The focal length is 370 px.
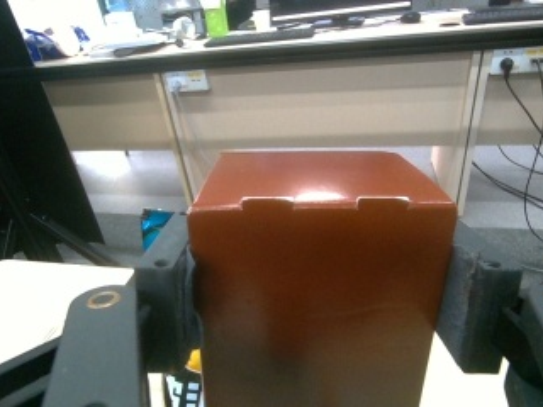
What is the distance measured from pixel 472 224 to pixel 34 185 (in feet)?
5.491

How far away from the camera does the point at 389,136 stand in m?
1.455

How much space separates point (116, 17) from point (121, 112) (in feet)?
6.073

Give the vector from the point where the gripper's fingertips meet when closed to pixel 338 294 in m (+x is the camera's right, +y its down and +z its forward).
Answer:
(0.005, 0.014, -0.030)

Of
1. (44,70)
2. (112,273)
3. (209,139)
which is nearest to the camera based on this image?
(112,273)

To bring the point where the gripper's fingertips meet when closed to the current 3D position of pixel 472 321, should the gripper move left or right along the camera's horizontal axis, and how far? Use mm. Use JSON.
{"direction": "right", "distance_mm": 31}

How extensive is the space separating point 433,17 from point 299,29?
0.530 m

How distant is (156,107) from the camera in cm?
156.7

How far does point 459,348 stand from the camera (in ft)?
0.254

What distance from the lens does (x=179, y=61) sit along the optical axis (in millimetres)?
957

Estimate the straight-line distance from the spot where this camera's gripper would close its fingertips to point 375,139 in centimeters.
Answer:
144.6

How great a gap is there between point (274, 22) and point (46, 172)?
1.124 meters

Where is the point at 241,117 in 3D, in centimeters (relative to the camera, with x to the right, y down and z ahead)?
(-12.3, -35.6, 153.7)

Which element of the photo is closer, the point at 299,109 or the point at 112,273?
the point at 112,273

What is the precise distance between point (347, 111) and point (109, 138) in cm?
108.0

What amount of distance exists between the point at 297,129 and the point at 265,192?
1.475 meters

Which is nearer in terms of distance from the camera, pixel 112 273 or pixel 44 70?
pixel 112 273

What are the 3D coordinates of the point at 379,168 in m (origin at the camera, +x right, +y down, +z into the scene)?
(0.027, -0.009, 0.092)

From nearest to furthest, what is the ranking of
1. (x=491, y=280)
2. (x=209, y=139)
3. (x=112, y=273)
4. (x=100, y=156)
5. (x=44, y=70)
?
(x=491, y=280) → (x=112, y=273) → (x=44, y=70) → (x=209, y=139) → (x=100, y=156)

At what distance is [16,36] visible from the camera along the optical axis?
1.032 meters

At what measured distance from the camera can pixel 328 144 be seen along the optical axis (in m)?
1.530

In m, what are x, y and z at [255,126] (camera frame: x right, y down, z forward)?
(-0.067, -0.322, 1.545)

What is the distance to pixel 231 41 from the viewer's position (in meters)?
1.420

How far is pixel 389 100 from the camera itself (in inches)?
54.17

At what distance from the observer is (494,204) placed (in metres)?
1.587

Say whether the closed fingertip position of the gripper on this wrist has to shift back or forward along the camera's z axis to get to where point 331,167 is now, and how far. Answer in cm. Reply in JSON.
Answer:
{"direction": "back", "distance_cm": 2.0}
